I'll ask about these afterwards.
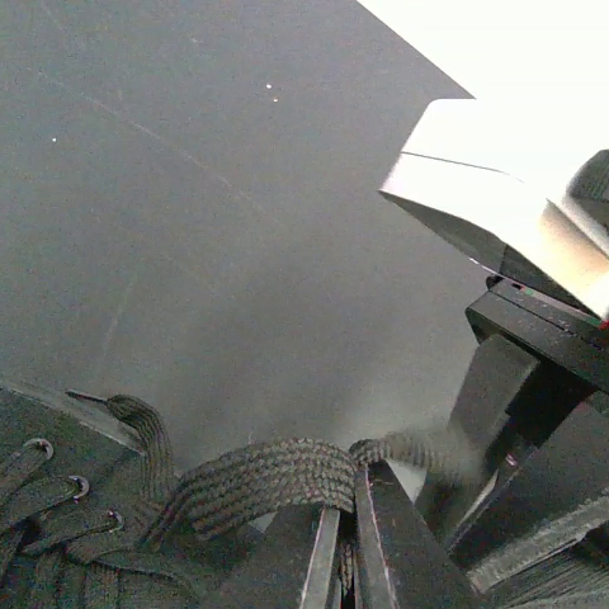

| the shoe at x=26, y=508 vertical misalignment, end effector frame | down by 4 cm |
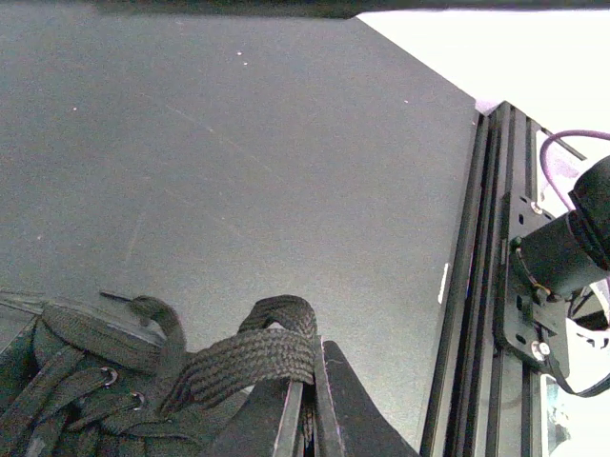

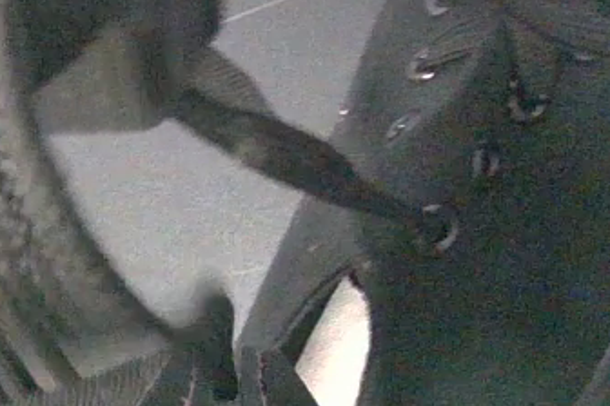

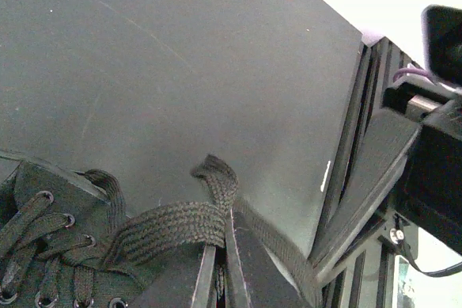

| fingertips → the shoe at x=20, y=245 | 11 cm |
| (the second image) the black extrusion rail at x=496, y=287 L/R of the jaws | right |
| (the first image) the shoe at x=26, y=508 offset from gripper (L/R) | left by 9 cm |
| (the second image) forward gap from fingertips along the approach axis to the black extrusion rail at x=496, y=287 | 21 cm |
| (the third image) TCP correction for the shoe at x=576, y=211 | right by 6 cm / up by 1 cm |
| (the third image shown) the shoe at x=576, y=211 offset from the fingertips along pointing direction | 4 cm |
